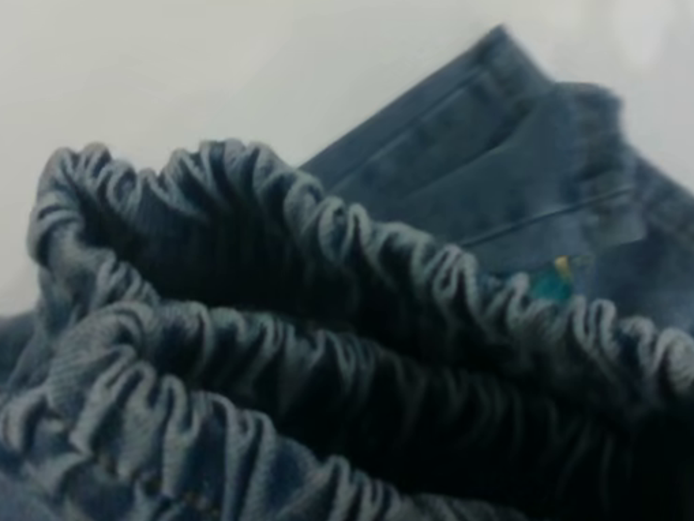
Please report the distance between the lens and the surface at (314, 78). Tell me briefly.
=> Looks like 13.3 inches.
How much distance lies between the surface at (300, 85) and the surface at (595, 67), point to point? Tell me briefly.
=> approx 5.0 inches
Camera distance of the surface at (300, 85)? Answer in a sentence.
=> The camera is 13.3 inches from the surface at (300, 85).
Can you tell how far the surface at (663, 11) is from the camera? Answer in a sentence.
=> I'd say 14.5 inches.
